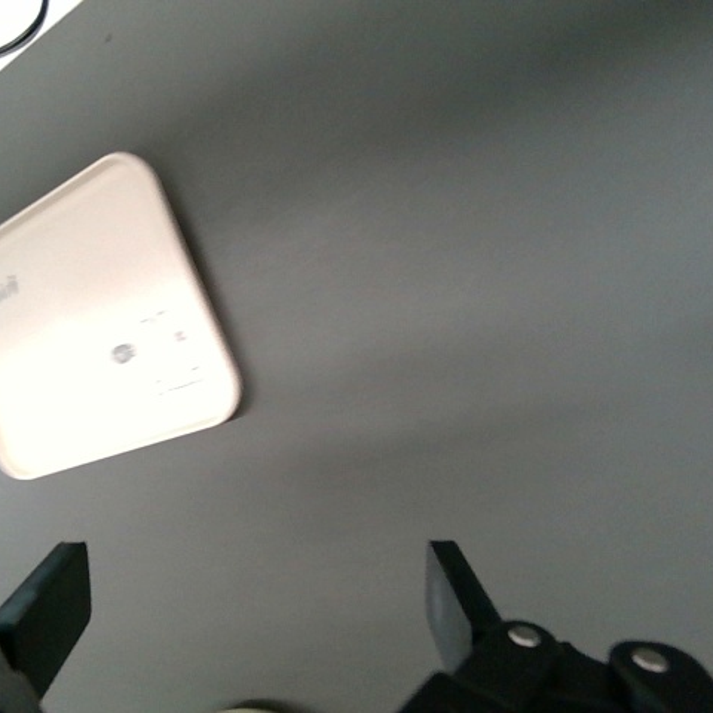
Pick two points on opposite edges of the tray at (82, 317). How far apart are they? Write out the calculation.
Actual size ≈ 22.6 cm
Opposite edges: (26, 207), (130, 451)
Size in the image = √((130 - 26)² + (451 - 207)²) = 265 px
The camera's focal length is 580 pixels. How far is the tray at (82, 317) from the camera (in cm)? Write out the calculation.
Depth = focal length × actual size / size in the image = 580 × 22.6 / 265 = 49.5 cm
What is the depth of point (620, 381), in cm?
33.4
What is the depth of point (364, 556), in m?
0.441
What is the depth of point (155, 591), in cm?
55.2
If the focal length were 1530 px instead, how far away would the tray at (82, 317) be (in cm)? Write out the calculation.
Depth = focal length × actual size / size in the image = 1530 × 22.6 / 265 = 130.5 cm
